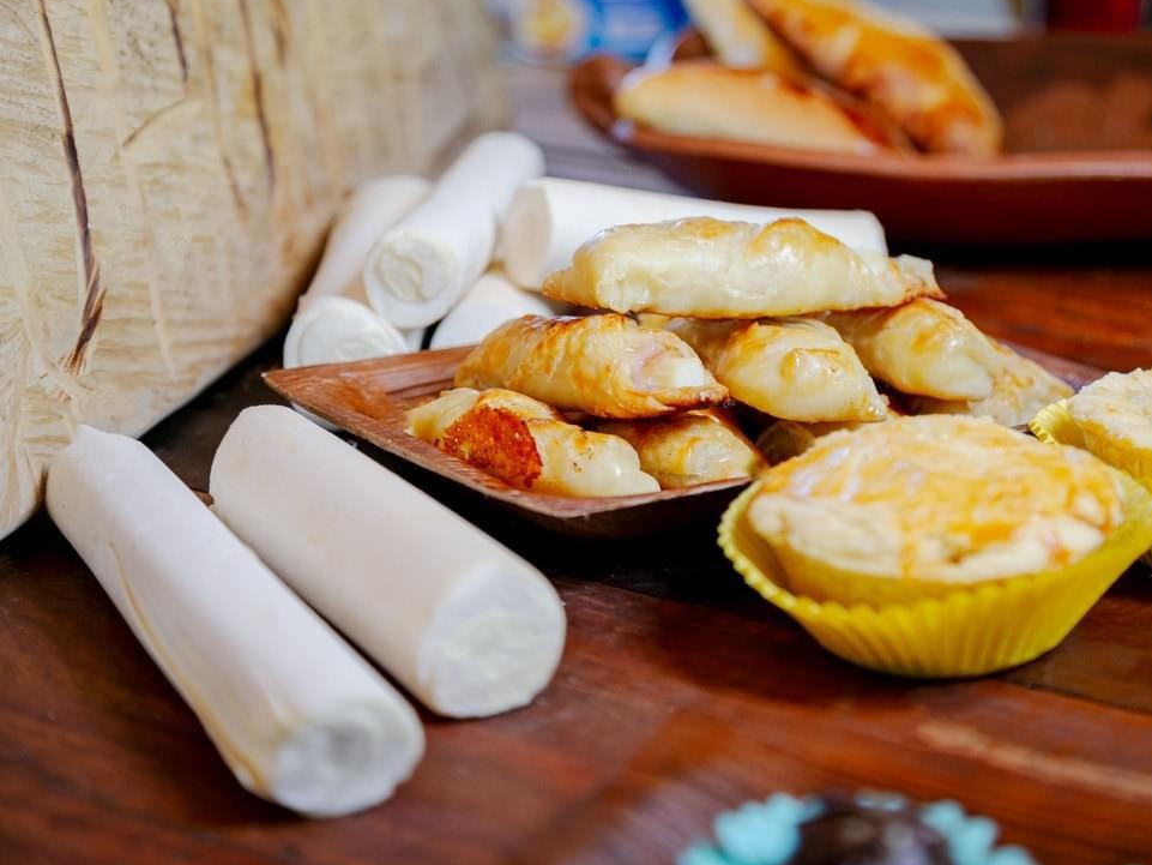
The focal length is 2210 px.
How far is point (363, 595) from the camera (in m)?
0.415
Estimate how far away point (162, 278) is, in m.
0.530
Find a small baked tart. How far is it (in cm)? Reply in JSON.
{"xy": [940, 541], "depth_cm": 41.2}
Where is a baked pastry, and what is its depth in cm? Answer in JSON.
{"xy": [734, 271], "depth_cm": 47.2}
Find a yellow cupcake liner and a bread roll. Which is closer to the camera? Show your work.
Yellow cupcake liner: at (952, 616), depth ≈ 40.9 cm
Bread roll: at (741, 108), depth ≈ 67.5 cm
Compare the depths: 40.9 < 67.5
Closer: yellow cupcake liner
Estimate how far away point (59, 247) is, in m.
0.488
